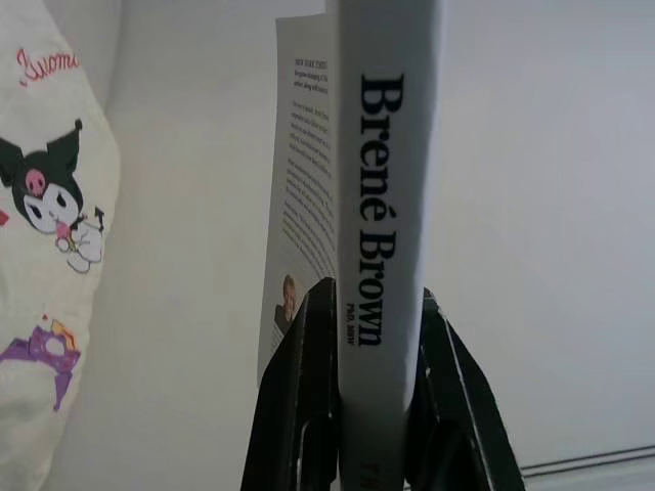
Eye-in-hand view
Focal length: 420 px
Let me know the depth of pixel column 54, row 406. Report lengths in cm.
The depth is 56.6 cm.
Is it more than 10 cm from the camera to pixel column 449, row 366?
no
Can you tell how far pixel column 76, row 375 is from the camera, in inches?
Looks like 24.3 in.
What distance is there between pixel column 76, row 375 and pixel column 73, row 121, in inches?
I get 15.3 in.
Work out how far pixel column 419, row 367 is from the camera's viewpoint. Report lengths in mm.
Depth: 72 mm.
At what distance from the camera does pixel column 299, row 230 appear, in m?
The camera is 0.165 m from pixel column 299, row 230.
